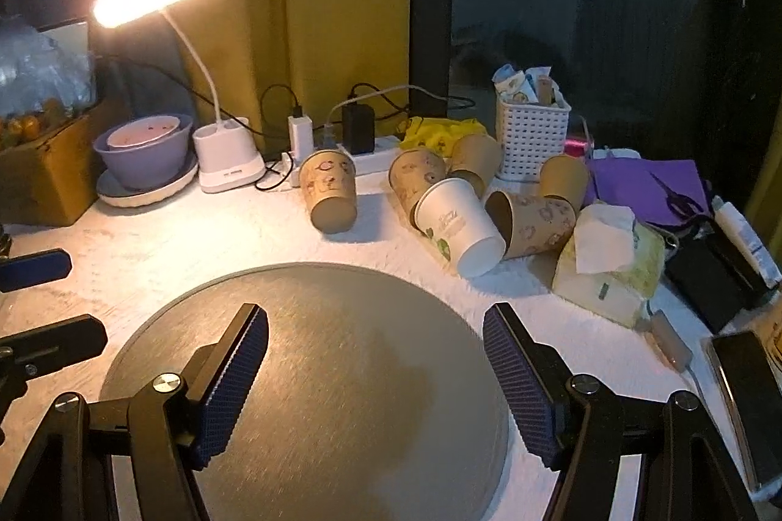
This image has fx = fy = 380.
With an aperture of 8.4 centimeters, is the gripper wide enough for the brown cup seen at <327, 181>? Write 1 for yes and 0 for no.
1
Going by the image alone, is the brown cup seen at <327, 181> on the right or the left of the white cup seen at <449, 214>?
left
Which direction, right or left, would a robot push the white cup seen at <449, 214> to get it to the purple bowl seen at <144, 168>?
left
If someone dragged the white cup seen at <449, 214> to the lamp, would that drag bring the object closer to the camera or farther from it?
farther
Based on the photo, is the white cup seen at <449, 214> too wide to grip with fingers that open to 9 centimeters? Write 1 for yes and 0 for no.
0
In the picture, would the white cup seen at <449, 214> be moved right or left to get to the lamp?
left
